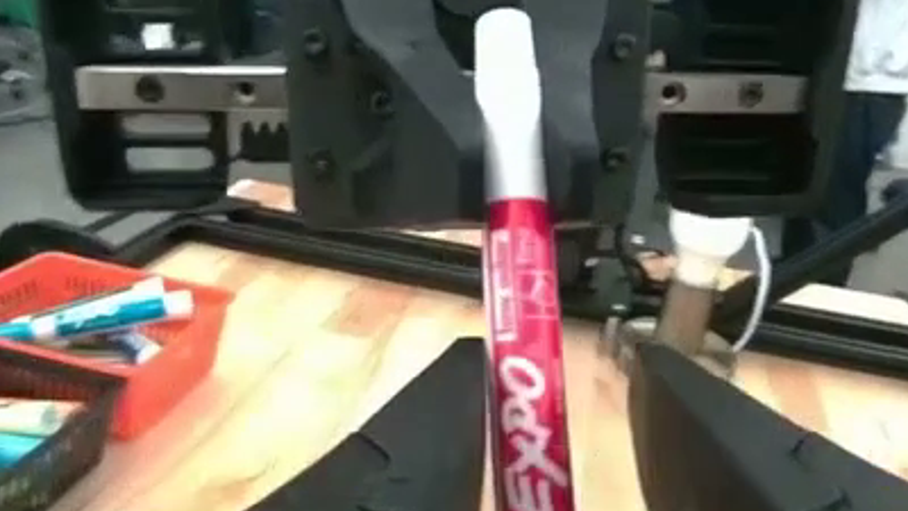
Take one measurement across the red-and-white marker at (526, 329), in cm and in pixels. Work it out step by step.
Real span ≈ 1.0 cm
Opposite edges: (489, 332), (561, 327)
Span in the image = √((561 − 489)² + (332 − 327)²) = 72 px
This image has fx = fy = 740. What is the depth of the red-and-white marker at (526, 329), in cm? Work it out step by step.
Depth = focal length × real span / span in the image = 740 × 1.0 / 72 = 10.3 cm
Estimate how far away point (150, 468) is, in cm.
41.8
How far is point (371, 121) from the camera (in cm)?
15.3
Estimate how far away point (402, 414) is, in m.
0.079
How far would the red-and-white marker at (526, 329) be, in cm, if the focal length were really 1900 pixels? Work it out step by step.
Depth = focal length × real span / span in the image = 1900 × 1.0 / 72 = 26.4 cm
